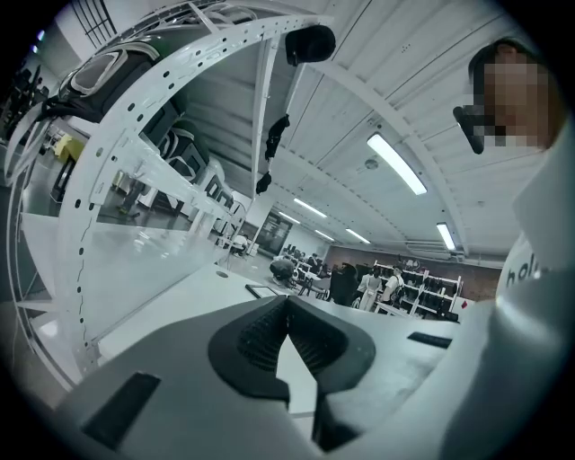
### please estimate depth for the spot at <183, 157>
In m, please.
~0.40 m.

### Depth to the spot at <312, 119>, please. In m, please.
~1.72 m.

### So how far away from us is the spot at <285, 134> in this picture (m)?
~2.25 m.

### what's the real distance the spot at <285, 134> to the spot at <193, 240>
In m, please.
~2.36 m.

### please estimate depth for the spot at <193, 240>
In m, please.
~1.34 m.

